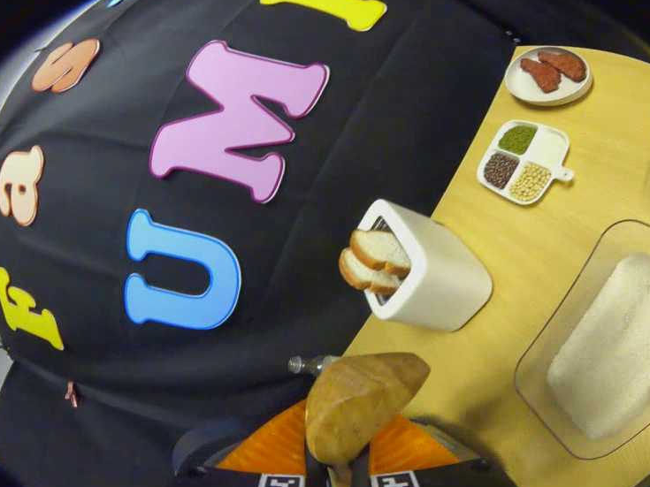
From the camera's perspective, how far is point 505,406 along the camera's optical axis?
0.881 ft

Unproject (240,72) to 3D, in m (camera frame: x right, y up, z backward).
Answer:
(-0.172, 0.408, -0.462)

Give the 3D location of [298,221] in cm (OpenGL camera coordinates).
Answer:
(-5.8, 5.5, -61.6)

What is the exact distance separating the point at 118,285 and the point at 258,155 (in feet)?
1.605

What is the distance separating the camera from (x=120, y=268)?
1.807 ft

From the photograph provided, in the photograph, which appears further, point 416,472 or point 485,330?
point 485,330

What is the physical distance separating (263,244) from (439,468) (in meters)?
0.596

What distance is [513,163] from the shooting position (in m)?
0.388

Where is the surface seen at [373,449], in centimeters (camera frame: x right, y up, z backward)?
(1.7, -8.1, -7.3)

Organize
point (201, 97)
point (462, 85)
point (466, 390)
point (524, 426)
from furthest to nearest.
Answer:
point (462, 85)
point (201, 97)
point (466, 390)
point (524, 426)

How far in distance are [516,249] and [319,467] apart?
426 millimetres

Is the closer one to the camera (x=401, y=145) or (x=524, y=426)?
(x=524, y=426)

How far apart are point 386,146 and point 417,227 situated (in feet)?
0.920

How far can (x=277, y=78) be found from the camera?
0.483 meters

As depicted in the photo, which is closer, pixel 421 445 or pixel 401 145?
pixel 421 445

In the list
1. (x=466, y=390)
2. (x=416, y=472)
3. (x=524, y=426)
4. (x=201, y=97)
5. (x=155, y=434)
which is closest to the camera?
(x=416, y=472)

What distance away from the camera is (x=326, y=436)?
72mm

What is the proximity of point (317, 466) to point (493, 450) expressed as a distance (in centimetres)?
38.9

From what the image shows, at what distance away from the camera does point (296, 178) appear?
1.903ft

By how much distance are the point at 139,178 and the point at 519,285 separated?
738mm

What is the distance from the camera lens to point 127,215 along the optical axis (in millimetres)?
523

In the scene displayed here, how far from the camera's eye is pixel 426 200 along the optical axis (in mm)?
649

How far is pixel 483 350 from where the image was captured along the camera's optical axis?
0.353 meters
